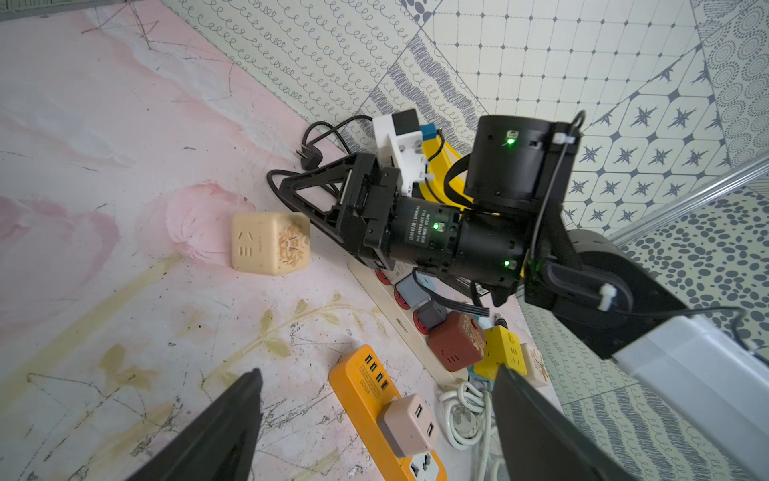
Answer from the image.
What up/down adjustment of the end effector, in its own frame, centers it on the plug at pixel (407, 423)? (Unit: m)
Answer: down by 0.168 m
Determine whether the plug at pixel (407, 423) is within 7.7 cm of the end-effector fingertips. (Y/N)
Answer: N
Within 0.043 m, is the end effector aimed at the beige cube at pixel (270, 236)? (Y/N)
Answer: N
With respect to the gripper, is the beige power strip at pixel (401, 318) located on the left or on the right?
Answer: right
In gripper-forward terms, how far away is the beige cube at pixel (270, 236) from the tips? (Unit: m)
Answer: approximately 0.162 m
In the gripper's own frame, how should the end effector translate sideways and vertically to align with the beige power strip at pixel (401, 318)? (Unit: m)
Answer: right by 0.034 m and down by 0.196 m
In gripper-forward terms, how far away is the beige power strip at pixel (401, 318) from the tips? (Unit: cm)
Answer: approximately 24.1 cm
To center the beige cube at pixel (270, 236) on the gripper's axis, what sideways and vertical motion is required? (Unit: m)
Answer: left by 0.101 m and down by 0.028 m
